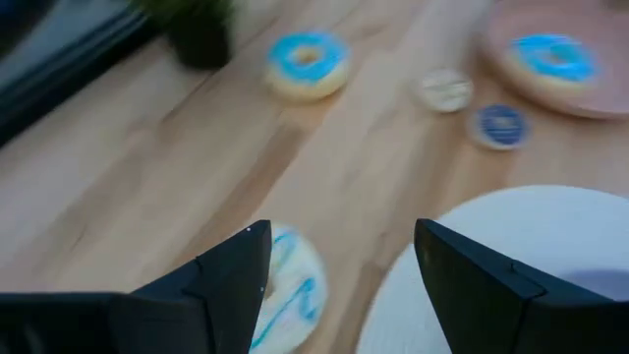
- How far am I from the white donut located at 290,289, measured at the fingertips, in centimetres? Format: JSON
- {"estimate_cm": 9.6}
